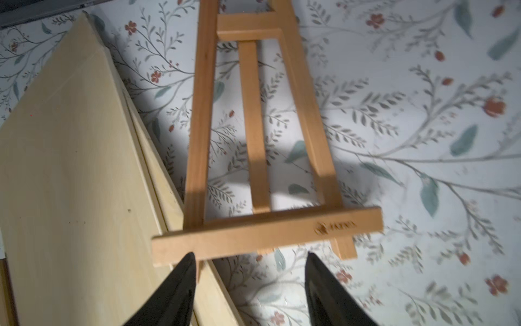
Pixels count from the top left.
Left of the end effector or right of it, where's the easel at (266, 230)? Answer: Right.
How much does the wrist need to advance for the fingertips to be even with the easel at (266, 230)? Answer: 1.8 in.
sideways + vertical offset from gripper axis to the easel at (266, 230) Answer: Right: 0.4 in / down: 1.0 in.
